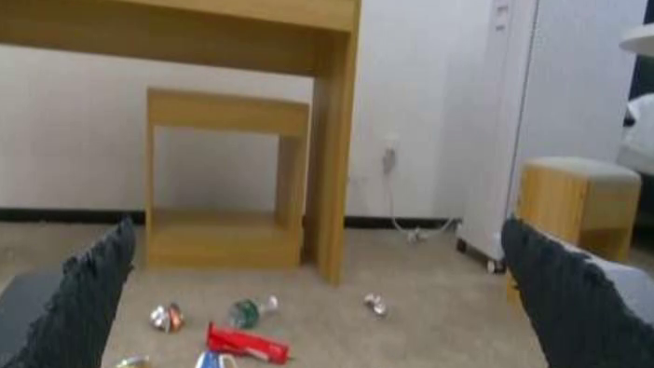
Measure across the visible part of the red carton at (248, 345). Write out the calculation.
Physical size ~ 22.1 cm
Opposite edges: (206, 335), (290, 355)
Apparent size = sqrt((290 - 206)**2 + (355 - 335)**2) = 86 px
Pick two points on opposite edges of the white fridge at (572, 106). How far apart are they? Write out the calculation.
Physical size ~ 55.7 cm
Opposite edges: (484, 89), (621, 116)
Apparent size = sqrt((621 - 484)**2 + (116 - 89)**2) = 140 px
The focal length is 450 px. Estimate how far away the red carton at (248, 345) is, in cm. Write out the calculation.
Depth = focal length * physical size / apparent size = 450 * 22.1 / 86 = 115.6 cm
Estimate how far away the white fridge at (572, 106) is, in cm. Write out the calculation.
Depth = focal length * physical size / apparent size = 450 * 55.7 / 140 = 179.0 cm
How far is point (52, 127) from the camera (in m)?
1.849
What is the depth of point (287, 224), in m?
1.782
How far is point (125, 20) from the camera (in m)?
1.550
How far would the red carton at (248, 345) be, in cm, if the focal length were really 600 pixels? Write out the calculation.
Depth = focal length * physical size / apparent size = 600 * 22.1 / 86 = 154.2 cm
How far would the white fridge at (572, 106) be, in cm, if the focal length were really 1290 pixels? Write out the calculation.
Depth = focal length * physical size / apparent size = 1290 * 55.7 / 140 = 513.2 cm
